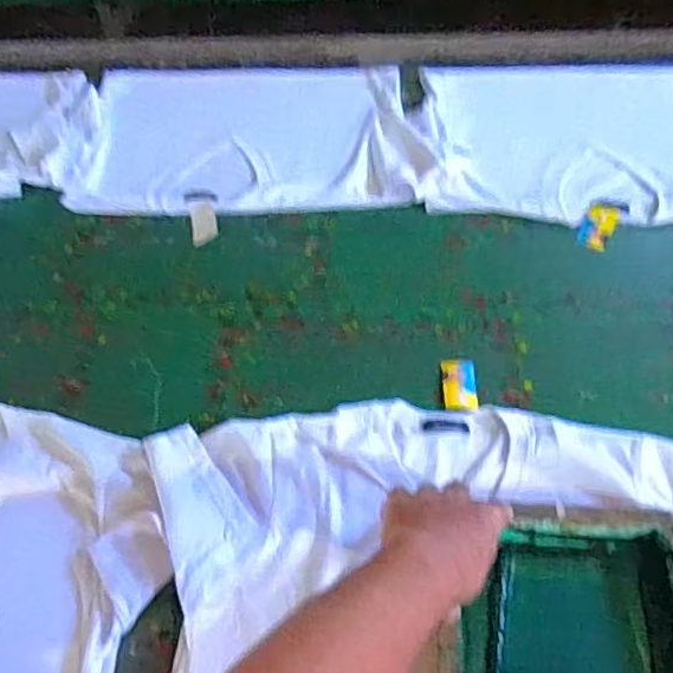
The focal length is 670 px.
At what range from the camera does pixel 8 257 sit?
94.6 cm

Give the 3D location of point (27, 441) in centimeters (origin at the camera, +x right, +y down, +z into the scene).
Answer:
(-35.1, 12.0, 74.1)

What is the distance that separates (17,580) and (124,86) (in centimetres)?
86.6

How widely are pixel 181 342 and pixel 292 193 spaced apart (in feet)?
0.98

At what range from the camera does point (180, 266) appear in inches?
36.37

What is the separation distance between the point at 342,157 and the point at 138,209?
31.2 centimetres

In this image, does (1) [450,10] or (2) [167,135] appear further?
(1) [450,10]

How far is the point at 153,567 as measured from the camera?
0.63 m

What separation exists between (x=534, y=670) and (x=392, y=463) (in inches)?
9.56

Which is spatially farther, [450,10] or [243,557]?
[450,10]

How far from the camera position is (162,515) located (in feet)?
2.10

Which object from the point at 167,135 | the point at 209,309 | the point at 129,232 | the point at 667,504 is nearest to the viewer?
the point at 667,504

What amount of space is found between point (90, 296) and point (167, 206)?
0.18 m

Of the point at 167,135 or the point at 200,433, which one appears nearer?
the point at 200,433

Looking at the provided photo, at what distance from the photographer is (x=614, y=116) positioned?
3.654 feet

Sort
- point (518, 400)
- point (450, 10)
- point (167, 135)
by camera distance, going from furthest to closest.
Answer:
point (450, 10), point (167, 135), point (518, 400)

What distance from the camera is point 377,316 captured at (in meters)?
0.85

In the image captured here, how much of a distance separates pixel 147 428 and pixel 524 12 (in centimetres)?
147.7

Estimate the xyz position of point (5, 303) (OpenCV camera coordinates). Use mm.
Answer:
(-441, -42, 887)

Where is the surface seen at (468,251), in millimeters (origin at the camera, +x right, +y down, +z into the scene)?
(174, -109, 916)

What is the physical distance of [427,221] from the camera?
0.96 meters

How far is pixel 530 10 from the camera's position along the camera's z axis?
173.2 cm

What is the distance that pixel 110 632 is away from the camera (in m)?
0.59
